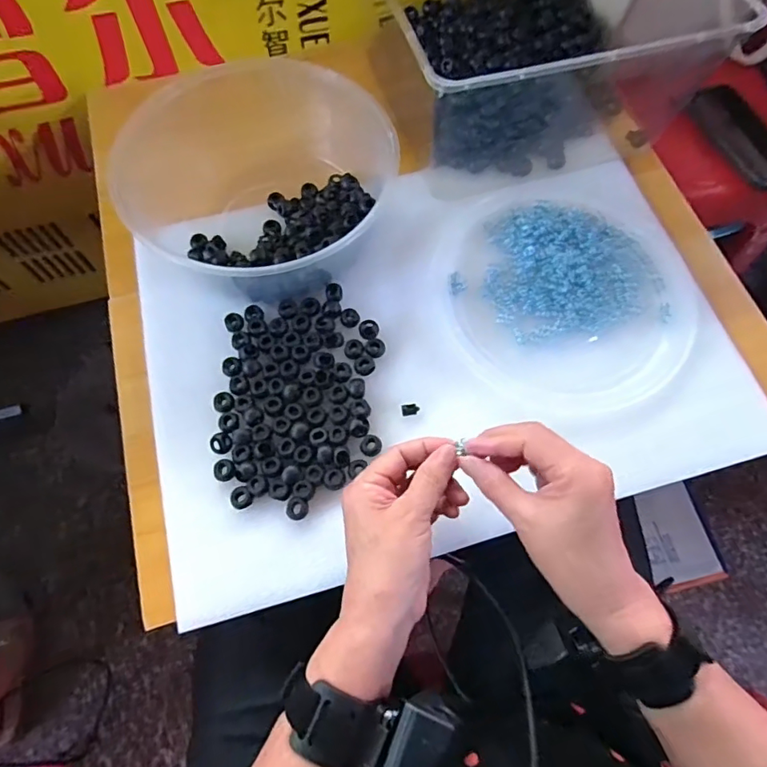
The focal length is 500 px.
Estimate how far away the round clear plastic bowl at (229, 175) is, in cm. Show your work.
Edge pixels: (107, 173), (397, 173)
Real span ~ 27.2 cm
Span in the image = 397 - 107 = 290 px
Distance = focal length * real span / span in the image = 500 * 27.2 / 290 = 46.9 cm
